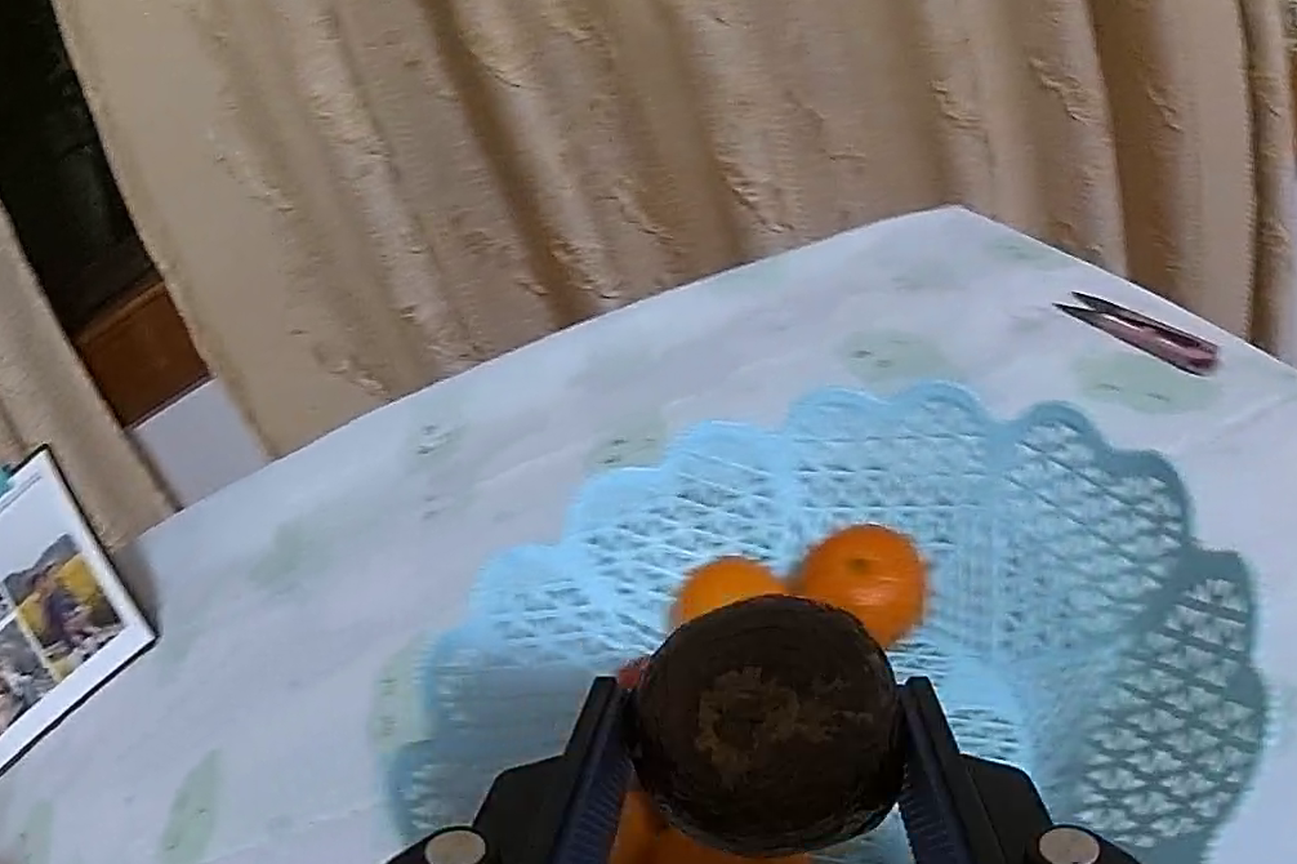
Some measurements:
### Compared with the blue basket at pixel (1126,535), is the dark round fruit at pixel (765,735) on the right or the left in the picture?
left

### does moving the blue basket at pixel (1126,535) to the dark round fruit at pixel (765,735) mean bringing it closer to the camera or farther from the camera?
closer

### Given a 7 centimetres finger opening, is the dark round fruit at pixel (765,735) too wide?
nope

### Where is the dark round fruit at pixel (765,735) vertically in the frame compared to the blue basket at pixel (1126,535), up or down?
down

